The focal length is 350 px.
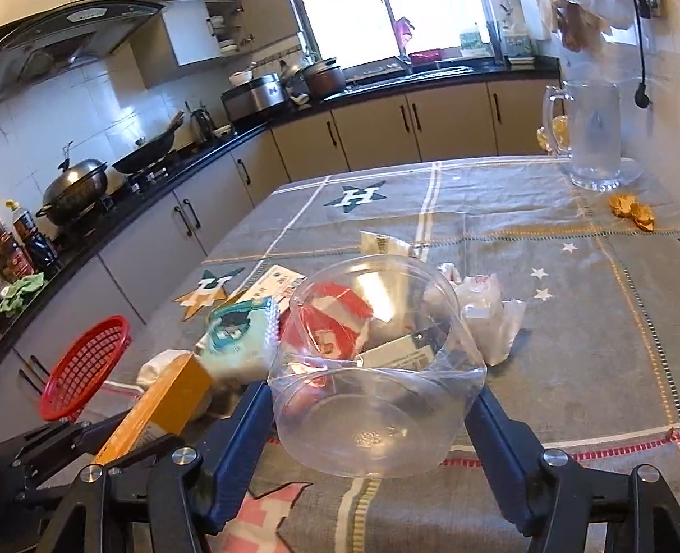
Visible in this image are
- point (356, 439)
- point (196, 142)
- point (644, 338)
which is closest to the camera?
point (356, 439)

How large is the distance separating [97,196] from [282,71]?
1.456 metres

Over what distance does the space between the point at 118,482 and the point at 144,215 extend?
1158 mm

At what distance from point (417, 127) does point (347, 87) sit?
0.714 meters

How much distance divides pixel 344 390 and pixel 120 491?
7.7 centimetres

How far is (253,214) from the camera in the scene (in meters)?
0.621

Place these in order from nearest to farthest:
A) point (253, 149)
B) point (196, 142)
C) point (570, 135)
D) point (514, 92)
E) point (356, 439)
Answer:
point (356, 439) → point (570, 135) → point (514, 92) → point (253, 149) → point (196, 142)

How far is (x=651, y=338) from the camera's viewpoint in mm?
179

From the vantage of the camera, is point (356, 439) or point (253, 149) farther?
point (253, 149)

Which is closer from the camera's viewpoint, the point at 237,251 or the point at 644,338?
the point at 644,338

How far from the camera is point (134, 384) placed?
12.45 inches

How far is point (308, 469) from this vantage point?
0.200 meters

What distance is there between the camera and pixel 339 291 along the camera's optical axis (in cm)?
14.9

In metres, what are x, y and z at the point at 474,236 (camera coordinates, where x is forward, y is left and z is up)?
(0.356, -0.148, 0.045)

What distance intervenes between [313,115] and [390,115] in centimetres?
38.6

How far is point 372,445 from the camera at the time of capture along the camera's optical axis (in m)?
0.108

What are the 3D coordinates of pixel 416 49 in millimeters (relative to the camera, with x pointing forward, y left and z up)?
(1648, -414, 1335)

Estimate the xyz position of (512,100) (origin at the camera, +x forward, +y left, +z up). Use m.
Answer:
(1.217, -0.730, 0.784)

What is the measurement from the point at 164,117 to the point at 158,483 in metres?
2.090

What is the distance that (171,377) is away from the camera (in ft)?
0.589

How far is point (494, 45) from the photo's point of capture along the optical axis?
1.432 meters

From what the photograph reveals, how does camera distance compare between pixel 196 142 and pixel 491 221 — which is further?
pixel 196 142

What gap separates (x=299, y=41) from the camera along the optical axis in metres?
1.814
